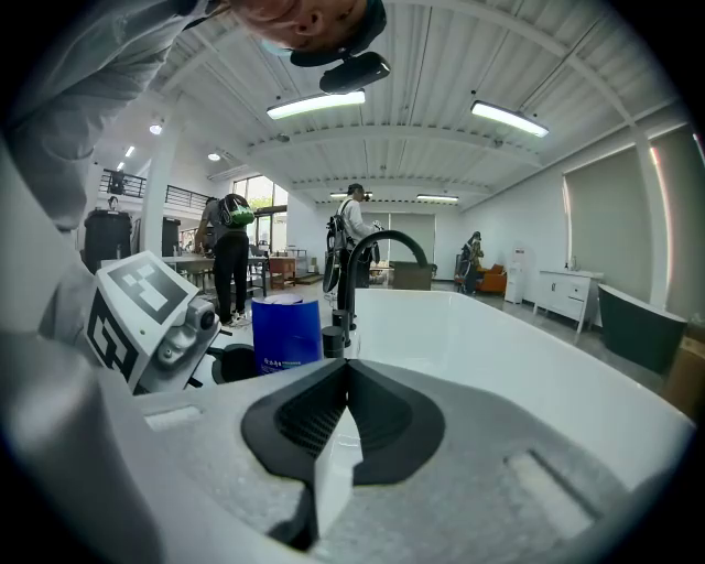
Question: Is the spot at pixel column 282, row 354 nearer the camera than the spot at pixel column 396, row 223, or is it the reverse? Use a full sentence.
Answer: When the spot at pixel column 282, row 354 and the spot at pixel column 396, row 223 are compared by distance to the camera, the closer is the spot at pixel column 282, row 354.

Question: Distance of the spot at pixel column 303, row 263 from the lens? Use a full sentence.
Answer: The spot at pixel column 303, row 263 has a depth from the camera of 5.31 metres.

Question: Hey, which is nearer the camera, the spot at pixel column 207, row 325 or the spot at pixel column 399, row 249? Use a full sentence.
Answer: Between the spot at pixel column 399, row 249 and the spot at pixel column 207, row 325, the nearer to the camera turns out to be the spot at pixel column 207, row 325.

Question: From the camera, how far is the spot at pixel column 467, row 155? Use a full sentence.
Answer: The estimated depth of the spot at pixel column 467, row 155 from the camera is 2.38 metres.

Question: Given 0.6 metres, is the spot at pixel column 344, row 325 nearer the camera than that? (yes/no)
Answer: Yes

Question: How far is the spot at pixel column 282, row 354 away from the spot at pixel column 303, row 263? Use a full sentence.
Answer: From the spot at pixel column 282, row 354 to the spot at pixel column 303, row 263 it is 5.43 metres.

